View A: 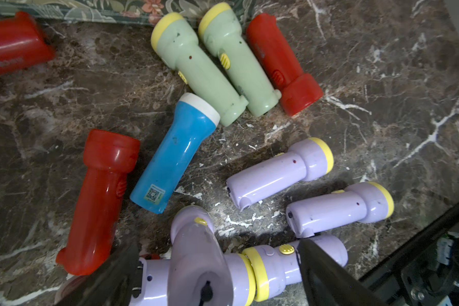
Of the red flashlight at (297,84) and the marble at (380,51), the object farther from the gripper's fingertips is the marble.
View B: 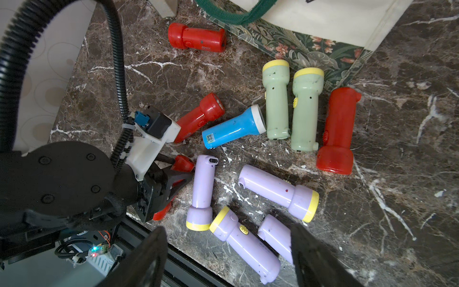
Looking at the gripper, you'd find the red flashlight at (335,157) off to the right in this shot.
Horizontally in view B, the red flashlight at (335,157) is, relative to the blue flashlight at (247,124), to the right.
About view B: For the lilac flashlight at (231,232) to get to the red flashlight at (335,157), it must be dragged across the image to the right.
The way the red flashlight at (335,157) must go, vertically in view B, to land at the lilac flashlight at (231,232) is down.
